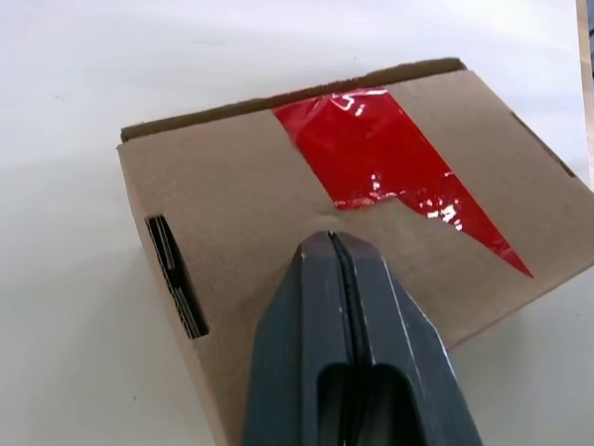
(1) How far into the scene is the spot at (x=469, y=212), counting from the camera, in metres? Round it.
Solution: I'd estimate 0.12 m.
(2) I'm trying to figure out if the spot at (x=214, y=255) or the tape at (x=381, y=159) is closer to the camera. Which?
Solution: That would be the spot at (x=214, y=255).
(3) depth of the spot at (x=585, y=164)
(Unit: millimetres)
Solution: Maybe 231 mm.
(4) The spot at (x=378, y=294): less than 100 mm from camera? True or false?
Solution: True
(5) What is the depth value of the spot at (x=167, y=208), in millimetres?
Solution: That's 106 mm.
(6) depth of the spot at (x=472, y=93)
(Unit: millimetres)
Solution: It's 159 mm away.
